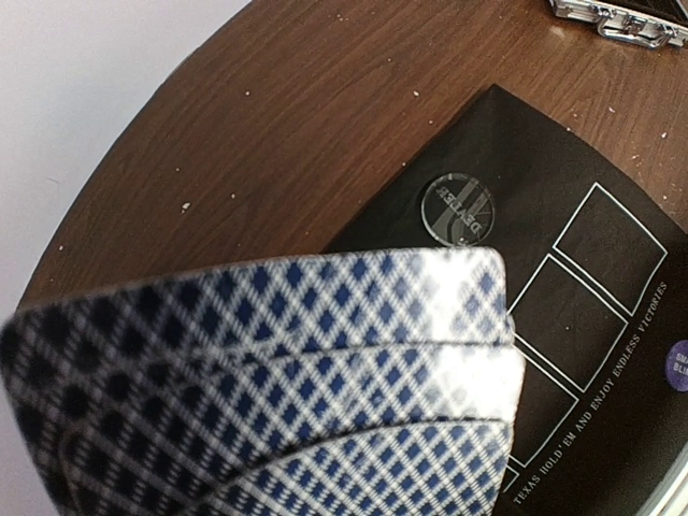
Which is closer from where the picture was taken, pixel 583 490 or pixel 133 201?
pixel 583 490

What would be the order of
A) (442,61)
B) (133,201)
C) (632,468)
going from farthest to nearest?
(133,201)
(442,61)
(632,468)

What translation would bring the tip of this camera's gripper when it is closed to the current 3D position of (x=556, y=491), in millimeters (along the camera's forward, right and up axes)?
(134, 166, -132)

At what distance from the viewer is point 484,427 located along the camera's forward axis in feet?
0.16

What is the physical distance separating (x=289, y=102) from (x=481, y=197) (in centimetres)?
20.9

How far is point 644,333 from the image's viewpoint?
237mm

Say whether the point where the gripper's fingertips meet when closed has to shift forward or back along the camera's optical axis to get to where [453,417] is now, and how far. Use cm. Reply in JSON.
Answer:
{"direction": "back", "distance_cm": 4.6}

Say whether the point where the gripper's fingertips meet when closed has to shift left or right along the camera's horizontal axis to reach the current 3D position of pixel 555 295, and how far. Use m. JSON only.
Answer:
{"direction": "right", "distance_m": 0.160}

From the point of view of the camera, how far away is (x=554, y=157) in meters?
0.27

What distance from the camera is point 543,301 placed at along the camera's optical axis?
10.23 inches

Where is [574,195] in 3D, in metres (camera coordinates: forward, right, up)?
(0.262, 0.185, 0.062)

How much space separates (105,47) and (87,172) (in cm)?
16.1

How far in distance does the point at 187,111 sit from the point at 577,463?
1.716 feet

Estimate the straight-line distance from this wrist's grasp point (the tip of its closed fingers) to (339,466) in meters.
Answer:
0.05

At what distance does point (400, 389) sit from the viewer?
0.152ft

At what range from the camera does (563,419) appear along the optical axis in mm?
239

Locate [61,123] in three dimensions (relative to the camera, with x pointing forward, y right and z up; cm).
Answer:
(30.6, -34.6, 17.2)

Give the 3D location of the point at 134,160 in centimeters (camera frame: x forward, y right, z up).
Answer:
(35.8, -25.8, 12.7)

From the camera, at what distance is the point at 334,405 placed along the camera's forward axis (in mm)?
45

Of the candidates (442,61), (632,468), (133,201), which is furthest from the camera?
(133,201)

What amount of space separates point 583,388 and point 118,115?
574 millimetres

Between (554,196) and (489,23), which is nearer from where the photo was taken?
(554,196)

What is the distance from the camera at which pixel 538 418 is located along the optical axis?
0.24 metres

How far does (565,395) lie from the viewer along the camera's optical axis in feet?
0.80

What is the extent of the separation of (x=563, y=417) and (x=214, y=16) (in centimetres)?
58.3

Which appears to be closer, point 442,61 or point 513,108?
point 513,108

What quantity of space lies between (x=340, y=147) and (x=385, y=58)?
0.382 ft
